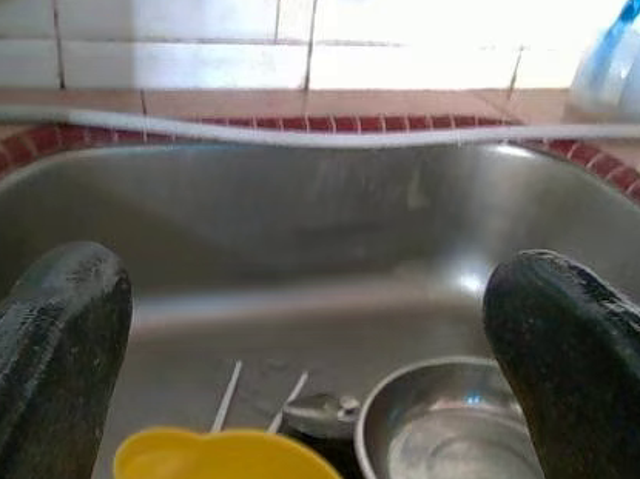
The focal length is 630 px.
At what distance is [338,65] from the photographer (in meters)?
0.51

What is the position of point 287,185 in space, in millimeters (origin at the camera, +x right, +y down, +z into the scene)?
(-25, -39, 446)

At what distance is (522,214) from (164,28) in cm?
30.6

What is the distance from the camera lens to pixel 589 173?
1.468ft

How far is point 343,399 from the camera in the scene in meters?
0.42

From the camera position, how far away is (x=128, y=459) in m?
0.29

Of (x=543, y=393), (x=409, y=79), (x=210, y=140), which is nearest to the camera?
(x=543, y=393)

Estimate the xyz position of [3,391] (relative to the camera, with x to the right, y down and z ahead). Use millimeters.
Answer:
(-32, 15, 59)

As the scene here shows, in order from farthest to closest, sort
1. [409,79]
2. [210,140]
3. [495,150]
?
[409,79] → [495,150] → [210,140]

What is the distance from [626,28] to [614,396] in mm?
465

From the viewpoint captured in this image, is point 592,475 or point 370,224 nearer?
point 592,475

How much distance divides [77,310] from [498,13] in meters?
0.54

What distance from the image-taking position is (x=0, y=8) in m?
0.41

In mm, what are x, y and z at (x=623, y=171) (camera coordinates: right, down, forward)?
(205, -46, 436)

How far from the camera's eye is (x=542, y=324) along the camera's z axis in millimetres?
90

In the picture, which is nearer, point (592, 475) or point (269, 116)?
point (592, 475)

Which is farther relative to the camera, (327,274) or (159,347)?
(327,274)

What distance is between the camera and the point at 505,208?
0.49m

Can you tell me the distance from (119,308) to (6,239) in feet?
0.92

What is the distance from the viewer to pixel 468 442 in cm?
40.4

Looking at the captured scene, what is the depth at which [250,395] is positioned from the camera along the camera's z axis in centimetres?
42.1

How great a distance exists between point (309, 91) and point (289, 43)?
0.135ft

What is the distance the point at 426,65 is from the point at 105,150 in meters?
0.29
